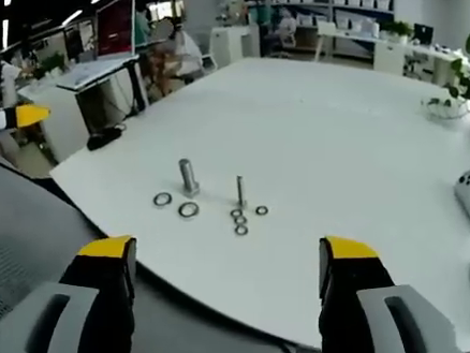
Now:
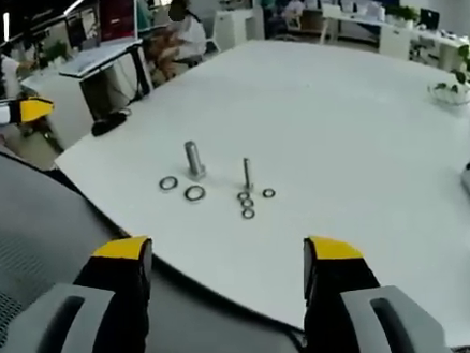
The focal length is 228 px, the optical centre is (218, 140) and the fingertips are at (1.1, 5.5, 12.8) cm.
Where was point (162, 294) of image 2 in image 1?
[154, 306]
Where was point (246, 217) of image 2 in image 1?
[239, 234]
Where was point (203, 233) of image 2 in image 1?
[196, 249]
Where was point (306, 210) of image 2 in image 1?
[299, 226]
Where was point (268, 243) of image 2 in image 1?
[261, 258]
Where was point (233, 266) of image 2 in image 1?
[226, 281]
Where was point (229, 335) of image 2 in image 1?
[221, 347]
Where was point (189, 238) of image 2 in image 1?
[182, 253]
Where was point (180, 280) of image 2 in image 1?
[173, 294]
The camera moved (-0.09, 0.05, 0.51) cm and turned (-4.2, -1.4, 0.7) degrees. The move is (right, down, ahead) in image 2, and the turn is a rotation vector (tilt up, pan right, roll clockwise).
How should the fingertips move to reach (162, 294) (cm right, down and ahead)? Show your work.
Match in image 1: (154, 306)
Lens distortion: too large to triangulate
Depth by eye: about 22.7 cm
Right of the camera: about -6.9 cm
Down from the camera: about 18.9 cm
From the fingertips = (right, down, depth) - fingertips = (-6.9, 18.9, 22.7) - (1.1, 5.5, 12.8) = (-8.0, 13.4, 9.9) cm
Between the fingers? no
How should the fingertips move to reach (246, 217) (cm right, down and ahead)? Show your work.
Match in image 1: (239, 234)
Lens distortion: small
Corrected for the turn = (239, 234) rotated by (4.2, 1.4, -0.7) degrees = (245, 215)
Disparity in y = 215 - 217 = -2 px, too small to triangulate
Depth by eye: about 30.7 cm
Right of the camera: about 4.0 cm
Down from the camera: about 10.9 cm
From the fingertips = (right, down, depth) - fingertips = (4.0, 10.9, 30.7) - (1.1, 5.5, 12.8) = (2.9, 5.4, 17.9) cm
Between the fingers? no
